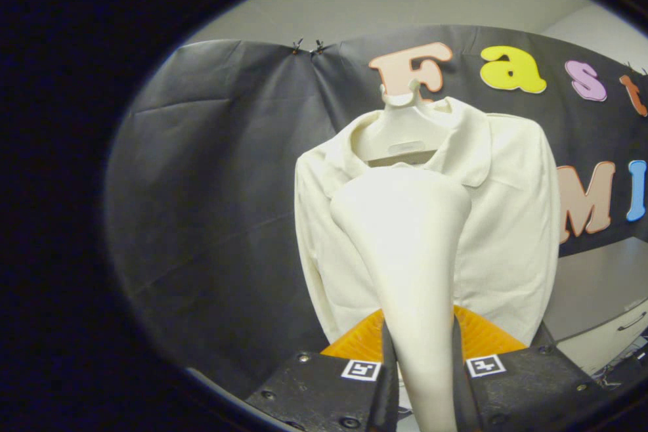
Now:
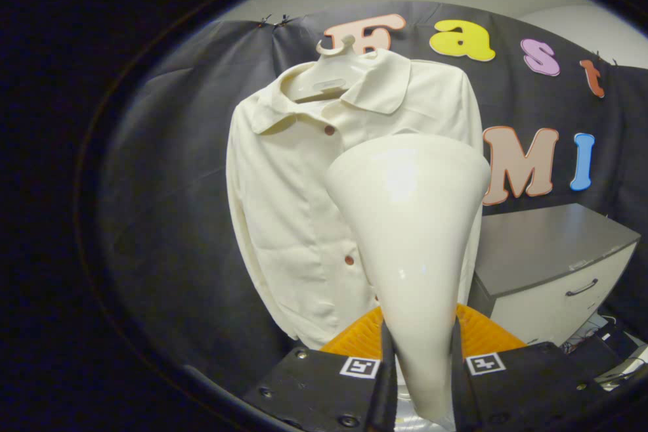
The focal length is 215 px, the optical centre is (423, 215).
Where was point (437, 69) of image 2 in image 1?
[514, 125]
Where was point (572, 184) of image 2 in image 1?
[628, 216]
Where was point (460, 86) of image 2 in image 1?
[540, 146]
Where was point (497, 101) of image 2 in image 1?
[557, 138]
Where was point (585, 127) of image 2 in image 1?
[637, 152]
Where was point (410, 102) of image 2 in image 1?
[495, 171]
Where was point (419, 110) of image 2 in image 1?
[505, 181]
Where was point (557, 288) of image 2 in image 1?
[611, 326]
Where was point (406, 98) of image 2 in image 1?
[492, 167]
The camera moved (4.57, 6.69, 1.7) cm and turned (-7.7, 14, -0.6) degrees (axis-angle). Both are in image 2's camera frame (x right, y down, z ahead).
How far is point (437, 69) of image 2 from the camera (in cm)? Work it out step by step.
In image 1: (514, 125)
Lens distortion: too large to triangulate
Depth ~ 24.4 cm
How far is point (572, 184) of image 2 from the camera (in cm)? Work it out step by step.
In image 1: (628, 216)
Lens distortion: too large to triangulate
Depth ~ 77.1 cm
